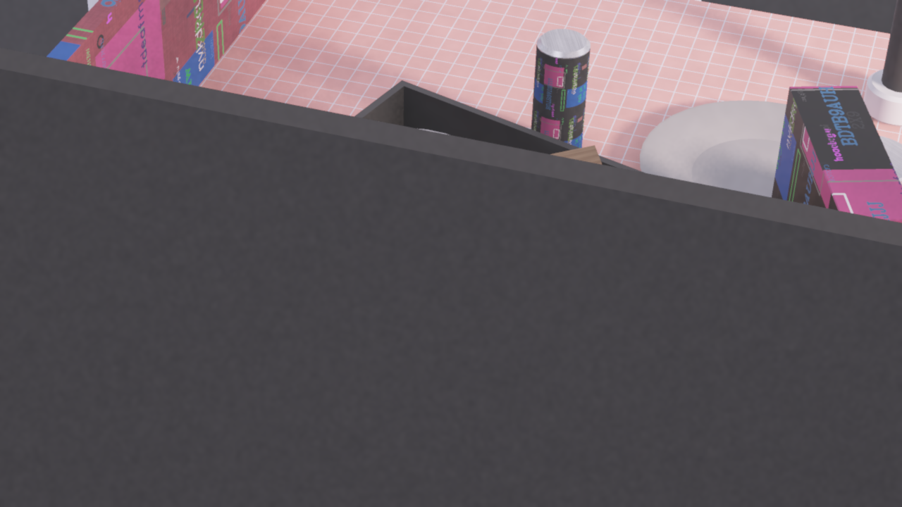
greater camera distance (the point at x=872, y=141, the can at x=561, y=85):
the can at x=561, y=85
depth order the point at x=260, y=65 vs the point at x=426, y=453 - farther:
the point at x=260, y=65
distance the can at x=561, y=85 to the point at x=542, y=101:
0.1 ft
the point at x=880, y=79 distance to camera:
6.6 ft
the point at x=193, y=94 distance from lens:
3.4 ft
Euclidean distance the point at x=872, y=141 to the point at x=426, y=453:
1.7 ft
